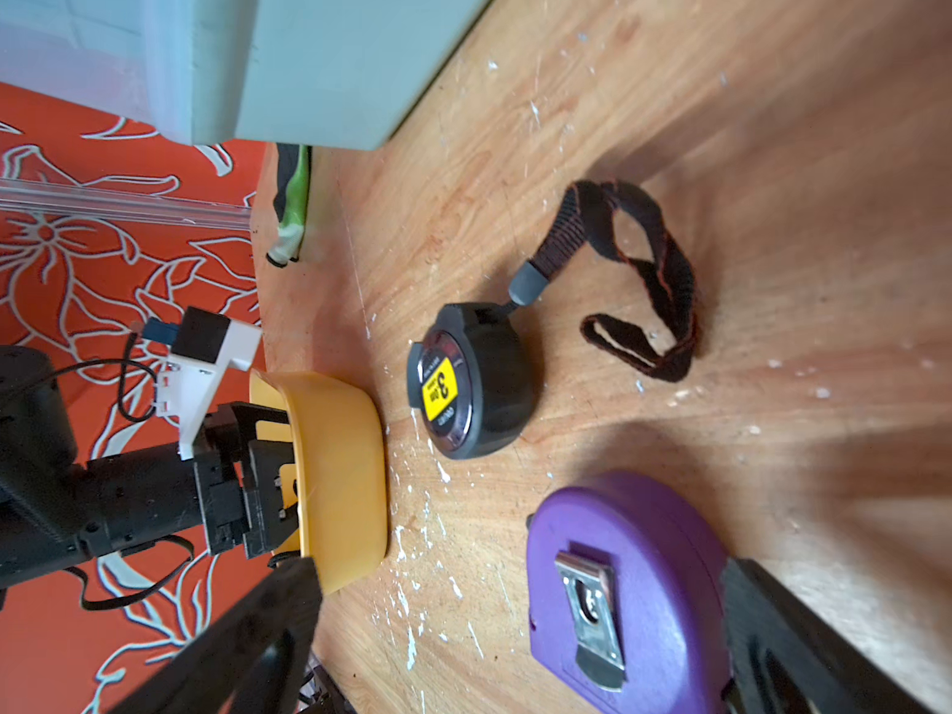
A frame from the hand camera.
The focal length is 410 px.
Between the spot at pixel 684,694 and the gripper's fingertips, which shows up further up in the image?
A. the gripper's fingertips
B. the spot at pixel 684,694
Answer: A.
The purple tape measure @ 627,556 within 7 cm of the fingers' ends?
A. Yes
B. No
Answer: A.
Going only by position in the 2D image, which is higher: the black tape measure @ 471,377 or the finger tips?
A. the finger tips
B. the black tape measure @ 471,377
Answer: B.
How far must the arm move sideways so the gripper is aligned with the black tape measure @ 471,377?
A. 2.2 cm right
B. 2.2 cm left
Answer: B.
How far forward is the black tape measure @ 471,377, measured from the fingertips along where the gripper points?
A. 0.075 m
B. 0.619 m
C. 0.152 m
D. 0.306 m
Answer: A.
